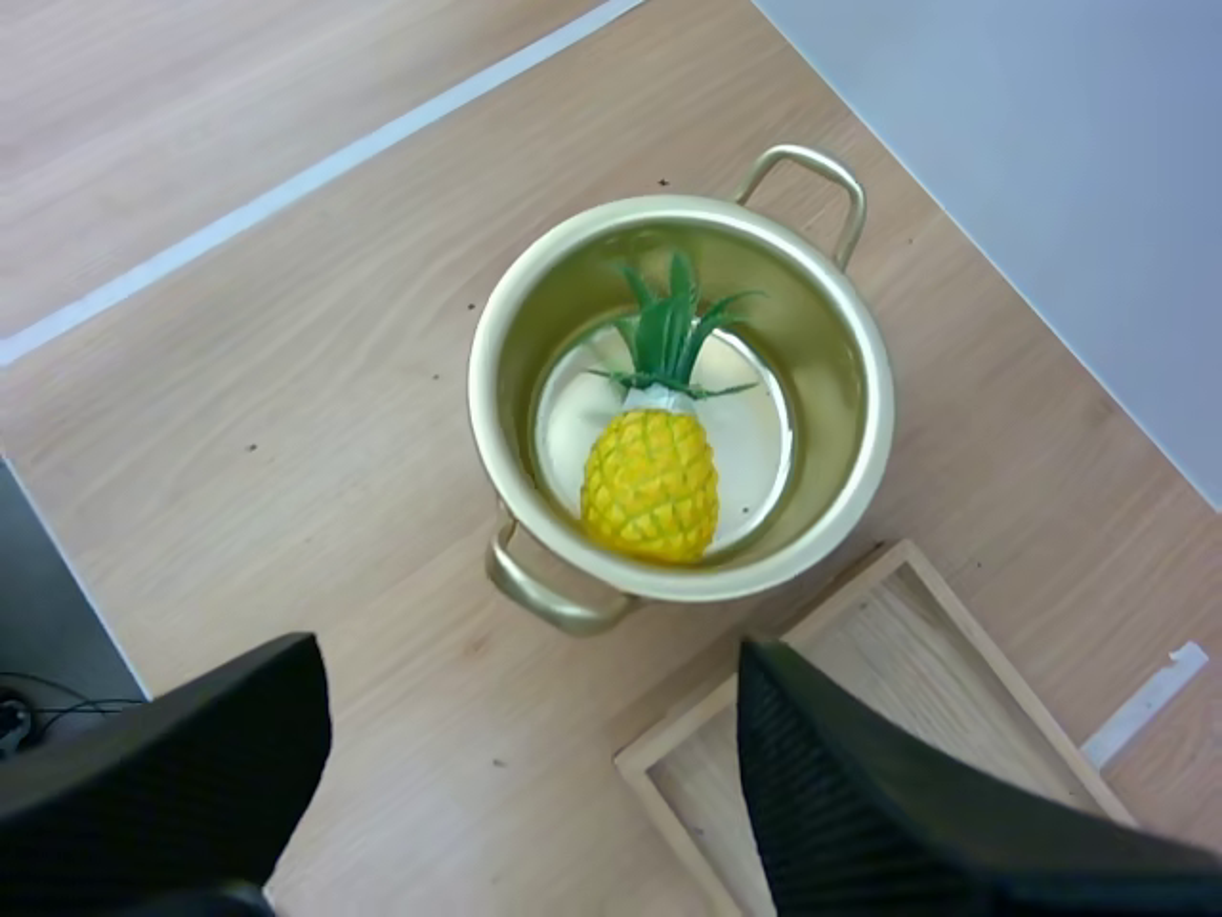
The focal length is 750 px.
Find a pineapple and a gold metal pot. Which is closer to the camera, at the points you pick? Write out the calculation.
Pineapple: at (652, 472), depth: about 28.4 cm
Gold metal pot: at (812, 342), depth: about 32.3 cm
Comparison: 28.4 < 32.3
Closer to the camera: pineapple
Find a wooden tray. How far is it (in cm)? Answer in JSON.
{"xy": [892, 635], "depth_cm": 33.0}
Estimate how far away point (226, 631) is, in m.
0.317
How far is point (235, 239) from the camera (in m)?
0.363
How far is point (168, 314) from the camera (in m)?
0.351
